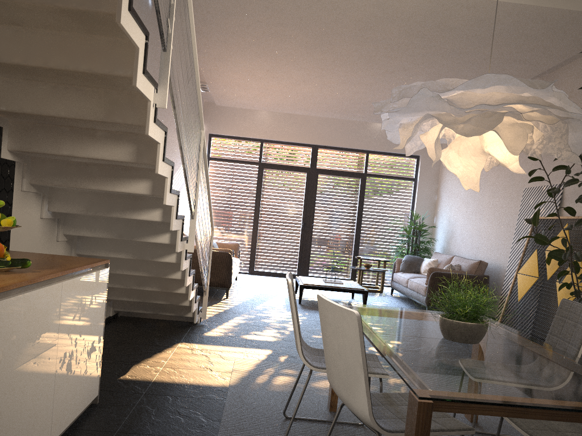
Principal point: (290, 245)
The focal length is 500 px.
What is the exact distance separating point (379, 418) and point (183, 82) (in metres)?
2.23

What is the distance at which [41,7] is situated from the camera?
2017 mm

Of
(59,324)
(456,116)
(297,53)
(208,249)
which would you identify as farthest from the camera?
(297,53)

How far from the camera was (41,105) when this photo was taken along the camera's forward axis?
2583 mm

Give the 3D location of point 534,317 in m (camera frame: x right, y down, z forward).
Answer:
(2.89, 0.85, 5.97)

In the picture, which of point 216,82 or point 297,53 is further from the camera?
point 216,82

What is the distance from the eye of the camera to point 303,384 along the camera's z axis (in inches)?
150

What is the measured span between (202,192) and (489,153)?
268 centimetres

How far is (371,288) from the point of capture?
1046 cm

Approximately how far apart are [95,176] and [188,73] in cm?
89

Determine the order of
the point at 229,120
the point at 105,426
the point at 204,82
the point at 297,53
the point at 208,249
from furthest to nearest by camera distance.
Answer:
1. the point at 229,120
2. the point at 204,82
3. the point at 297,53
4. the point at 208,249
5. the point at 105,426

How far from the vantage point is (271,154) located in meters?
10.8

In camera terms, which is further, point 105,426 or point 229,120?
point 229,120

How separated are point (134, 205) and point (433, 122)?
81.1 inches

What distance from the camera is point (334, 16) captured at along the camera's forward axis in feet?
17.4

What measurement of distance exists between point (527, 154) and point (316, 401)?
2.05 m

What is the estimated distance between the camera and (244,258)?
10910mm

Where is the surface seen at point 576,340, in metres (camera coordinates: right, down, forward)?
(1.55, 0.52, 2.74)

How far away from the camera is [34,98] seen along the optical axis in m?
2.58

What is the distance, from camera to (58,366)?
7.86 feet

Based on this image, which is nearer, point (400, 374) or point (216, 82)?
point (400, 374)

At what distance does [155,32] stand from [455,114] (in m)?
4.91

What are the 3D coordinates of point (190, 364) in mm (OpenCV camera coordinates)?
(-805, 957, 4041)
